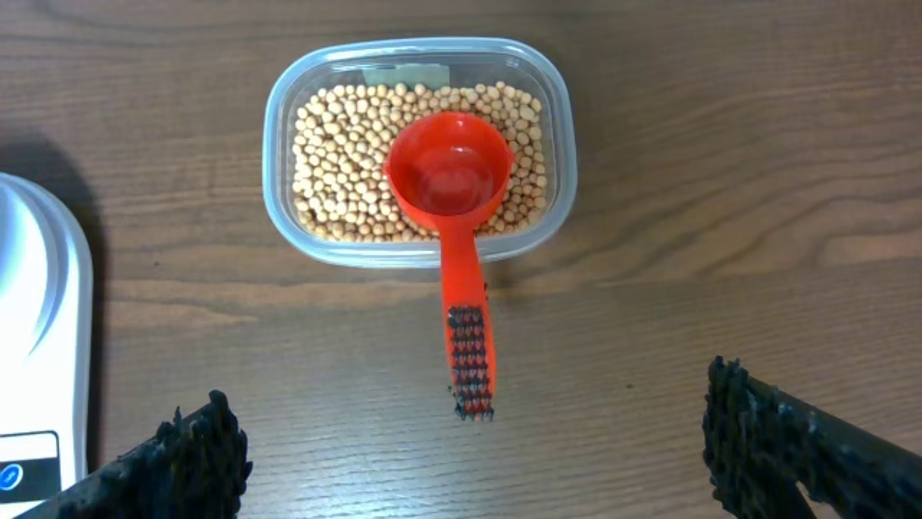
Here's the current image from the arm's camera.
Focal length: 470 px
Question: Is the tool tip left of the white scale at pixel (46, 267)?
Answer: No

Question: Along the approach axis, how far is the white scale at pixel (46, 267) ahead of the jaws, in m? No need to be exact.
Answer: Approximately 0.17 m

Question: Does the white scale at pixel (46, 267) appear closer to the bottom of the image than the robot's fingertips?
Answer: No

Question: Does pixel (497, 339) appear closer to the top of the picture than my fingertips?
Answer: Yes

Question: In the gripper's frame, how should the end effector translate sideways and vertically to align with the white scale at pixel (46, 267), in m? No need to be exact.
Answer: 0.24 m to the left / 0.05 m down

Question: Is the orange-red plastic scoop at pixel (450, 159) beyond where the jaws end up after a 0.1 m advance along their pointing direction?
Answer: Yes

